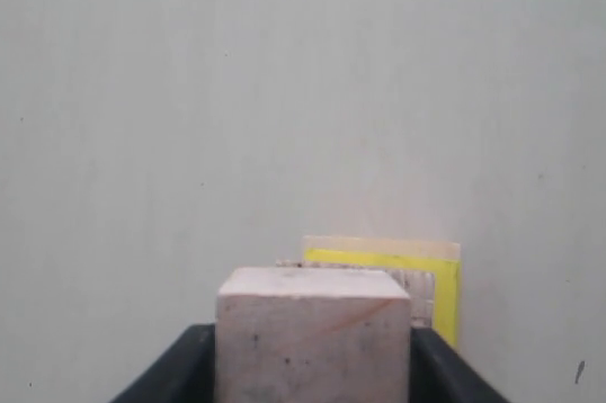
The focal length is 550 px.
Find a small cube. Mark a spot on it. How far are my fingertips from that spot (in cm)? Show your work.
Where the fingertips would meet: pixel (318, 367), depth ≈ 12.0 cm
Small cube: pixel (314, 340), depth ≈ 11.0 cm
Forward = object depth − fingertip depth = 11.0 − 12.0 = -1.0 cm
Right of the fingertips ≈ -0.1 cm
Down from the fingertips ≈ -0.8 cm
Distance = √(forward² + right² + down²) = √((-1.0)² + (-0.1)² + (-0.8)²) = 1.3 cm
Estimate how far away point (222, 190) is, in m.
0.38
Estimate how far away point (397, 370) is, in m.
0.11
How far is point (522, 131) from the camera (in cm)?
34.5
